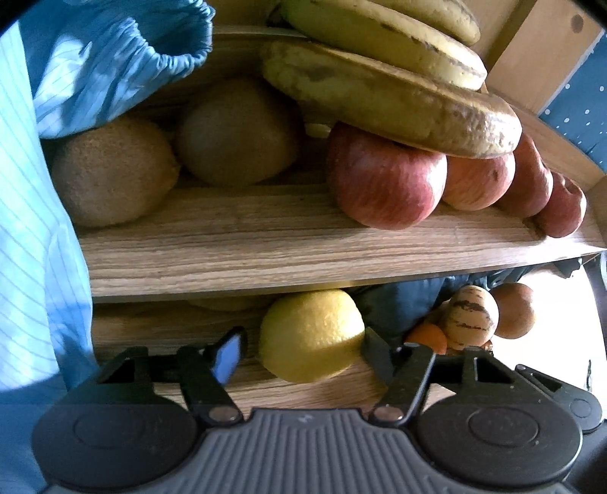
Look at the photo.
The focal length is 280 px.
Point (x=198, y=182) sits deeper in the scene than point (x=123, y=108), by 0.053 m.
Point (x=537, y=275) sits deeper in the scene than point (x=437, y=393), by 0.091 m.
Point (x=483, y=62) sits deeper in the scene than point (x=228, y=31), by 0.041 m.
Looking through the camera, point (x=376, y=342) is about 0.121 m away.
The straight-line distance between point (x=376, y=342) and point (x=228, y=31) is 0.162 m.
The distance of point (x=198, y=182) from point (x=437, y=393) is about 0.213 m.
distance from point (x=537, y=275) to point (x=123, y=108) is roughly 0.422 m
